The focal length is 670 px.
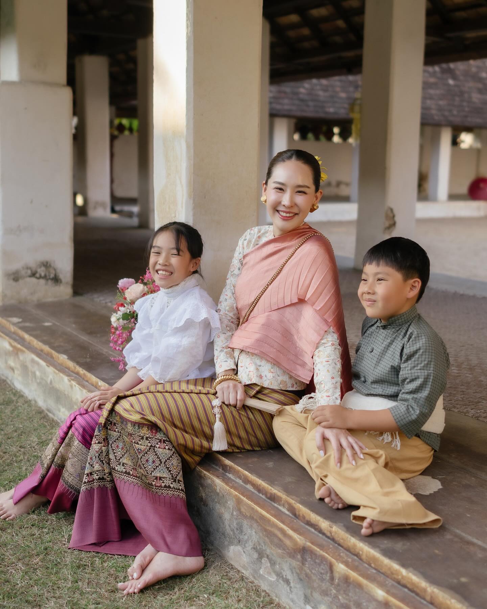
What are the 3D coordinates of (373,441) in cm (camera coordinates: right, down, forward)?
(40, 42, 207)

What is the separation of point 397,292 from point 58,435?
1.36 meters

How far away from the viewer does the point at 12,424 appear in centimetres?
351

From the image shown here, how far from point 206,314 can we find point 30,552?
1.03 m

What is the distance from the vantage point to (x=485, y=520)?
6.11ft

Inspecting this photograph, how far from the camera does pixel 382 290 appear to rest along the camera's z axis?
2.09 m

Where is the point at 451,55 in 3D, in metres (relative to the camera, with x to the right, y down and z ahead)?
(3.09, -3.68, 9.91)

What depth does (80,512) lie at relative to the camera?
234 cm

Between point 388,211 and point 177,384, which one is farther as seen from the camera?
point 388,211

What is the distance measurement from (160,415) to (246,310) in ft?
1.71

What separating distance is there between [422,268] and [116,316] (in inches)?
60.3

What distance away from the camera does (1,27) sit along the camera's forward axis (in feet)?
16.3

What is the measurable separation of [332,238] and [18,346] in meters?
7.44

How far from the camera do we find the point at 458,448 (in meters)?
2.40

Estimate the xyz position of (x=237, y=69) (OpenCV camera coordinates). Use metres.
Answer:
(-0.03, -1.07, 3.05)

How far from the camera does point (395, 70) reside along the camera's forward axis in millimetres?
6055

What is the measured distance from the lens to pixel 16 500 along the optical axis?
257cm

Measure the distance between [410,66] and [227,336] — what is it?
4.58 m

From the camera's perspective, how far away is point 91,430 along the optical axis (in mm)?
2418

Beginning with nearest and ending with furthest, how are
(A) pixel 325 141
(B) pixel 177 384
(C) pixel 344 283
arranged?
(B) pixel 177 384
(C) pixel 344 283
(A) pixel 325 141

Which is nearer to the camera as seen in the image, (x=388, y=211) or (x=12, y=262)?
(x=12, y=262)

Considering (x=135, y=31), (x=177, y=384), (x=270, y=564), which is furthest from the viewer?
(x=135, y=31)

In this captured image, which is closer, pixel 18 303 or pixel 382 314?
pixel 382 314
